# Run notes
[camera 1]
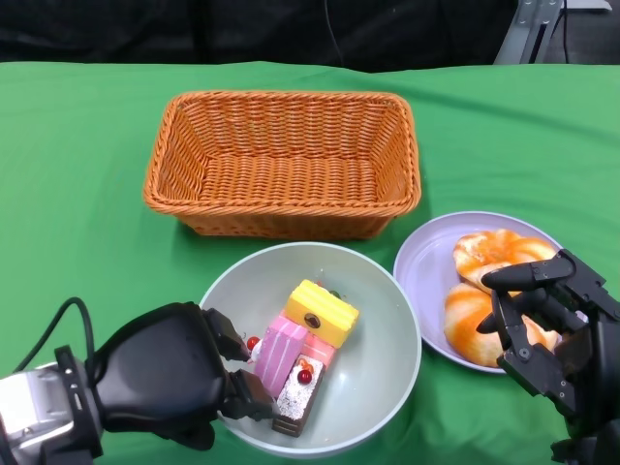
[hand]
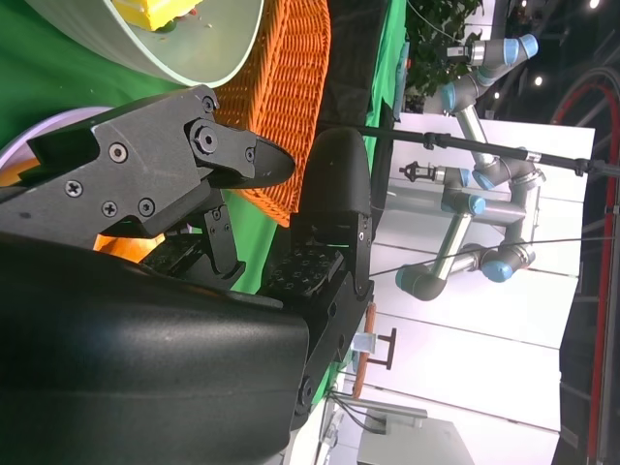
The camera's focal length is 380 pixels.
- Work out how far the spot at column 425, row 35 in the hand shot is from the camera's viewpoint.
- 4.12 m
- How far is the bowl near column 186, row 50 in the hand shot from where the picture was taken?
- 0.26 m
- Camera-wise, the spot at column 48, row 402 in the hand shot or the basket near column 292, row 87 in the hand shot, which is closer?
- the spot at column 48, row 402 in the hand shot
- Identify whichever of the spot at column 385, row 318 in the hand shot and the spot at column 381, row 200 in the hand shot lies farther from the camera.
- the spot at column 385, row 318 in the hand shot
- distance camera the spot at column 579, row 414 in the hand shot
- 3.95 m
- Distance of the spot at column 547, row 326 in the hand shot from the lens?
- 1.89 m
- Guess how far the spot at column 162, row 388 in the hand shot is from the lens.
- 0.07 m
